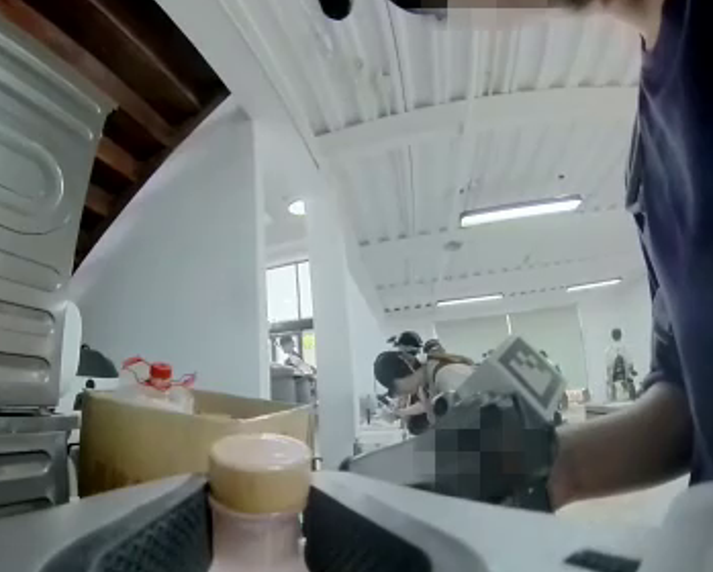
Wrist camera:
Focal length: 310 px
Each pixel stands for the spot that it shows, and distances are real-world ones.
How distant is the spot at pixel (99, 103) from the spot at pixel (303, 115)? Approximately 4.4 feet.
Need depth of the spot at pixel (240, 389) from the camera. I'd say 3.8 feet.
Depth of the spot at pixel (303, 115) from the viewer? 5.8 feet from the camera.
distance from camera to the spot at pixel (99, 103)? Its depth is about 1.9 feet.
Pick the nearer of the spot at pixel (458, 105) and the spot at pixel (378, 197). Closer: the spot at pixel (458, 105)
